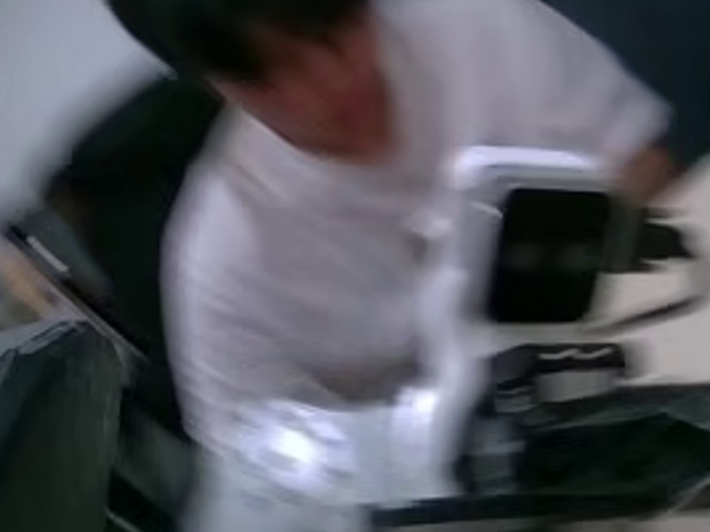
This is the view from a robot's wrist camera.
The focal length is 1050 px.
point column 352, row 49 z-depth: 76.8 cm
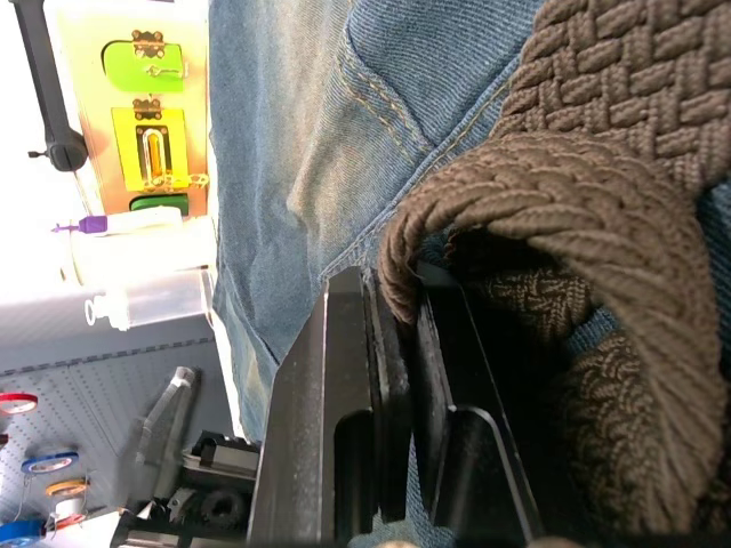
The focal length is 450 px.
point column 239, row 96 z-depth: 25.8 cm
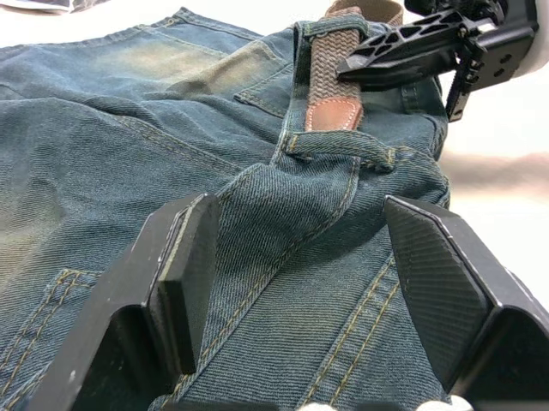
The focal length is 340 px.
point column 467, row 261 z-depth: 6.2 cm
